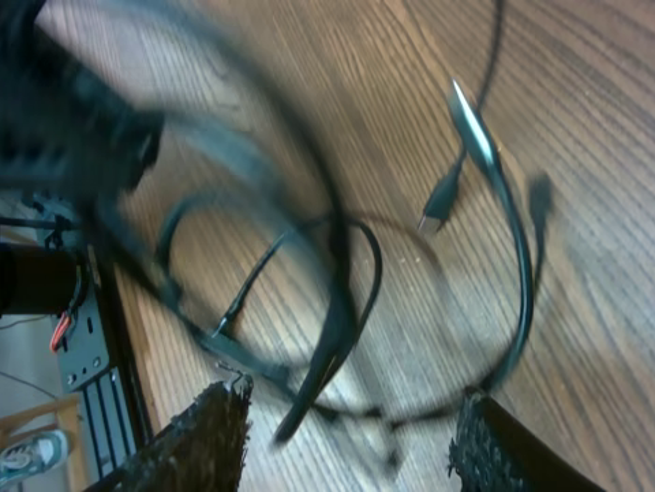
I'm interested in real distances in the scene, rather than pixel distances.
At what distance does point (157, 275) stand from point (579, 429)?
359 mm

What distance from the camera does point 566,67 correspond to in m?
0.26

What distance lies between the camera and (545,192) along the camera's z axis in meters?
0.26

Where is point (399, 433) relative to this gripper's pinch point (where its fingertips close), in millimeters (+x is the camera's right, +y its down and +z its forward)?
(40, 87, 189)

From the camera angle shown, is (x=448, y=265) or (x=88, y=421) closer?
(x=448, y=265)

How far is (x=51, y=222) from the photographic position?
459 millimetres

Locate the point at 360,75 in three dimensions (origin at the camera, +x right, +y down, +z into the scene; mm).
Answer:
(26, -130, 337)

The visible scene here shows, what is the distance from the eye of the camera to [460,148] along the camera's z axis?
11.33 inches

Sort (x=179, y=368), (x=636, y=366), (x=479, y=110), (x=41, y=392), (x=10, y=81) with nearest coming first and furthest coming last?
(x=10, y=81)
(x=636, y=366)
(x=479, y=110)
(x=179, y=368)
(x=41, y=392)

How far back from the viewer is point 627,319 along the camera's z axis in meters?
0.23

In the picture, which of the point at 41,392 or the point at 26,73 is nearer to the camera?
the point at 26,73

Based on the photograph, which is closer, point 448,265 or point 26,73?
point 26,73

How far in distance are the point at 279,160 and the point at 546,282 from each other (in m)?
0.22

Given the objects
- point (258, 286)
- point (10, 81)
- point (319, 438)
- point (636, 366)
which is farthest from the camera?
point (258, 286)

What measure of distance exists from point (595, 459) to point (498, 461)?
211 millimetres

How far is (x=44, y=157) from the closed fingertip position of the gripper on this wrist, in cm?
8.8

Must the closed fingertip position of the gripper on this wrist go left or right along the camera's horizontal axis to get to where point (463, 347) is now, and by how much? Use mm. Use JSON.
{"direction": "right", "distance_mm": 78}

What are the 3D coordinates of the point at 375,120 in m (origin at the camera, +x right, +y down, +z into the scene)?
(0.036, -0.092, 0.324)

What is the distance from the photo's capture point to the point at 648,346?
0.22m

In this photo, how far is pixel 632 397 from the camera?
22.1 centimetres

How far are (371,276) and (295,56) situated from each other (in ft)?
0.66

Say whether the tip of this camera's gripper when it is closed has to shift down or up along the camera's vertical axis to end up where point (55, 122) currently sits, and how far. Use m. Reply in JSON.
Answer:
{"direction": "up", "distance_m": 0.060}

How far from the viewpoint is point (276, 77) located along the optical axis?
38.1cm

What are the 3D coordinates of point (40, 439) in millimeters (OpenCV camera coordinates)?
(-789, 532, 1270)

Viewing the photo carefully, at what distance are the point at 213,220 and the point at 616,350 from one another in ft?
1.03

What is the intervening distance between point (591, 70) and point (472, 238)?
0.399 ft

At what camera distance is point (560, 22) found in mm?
265
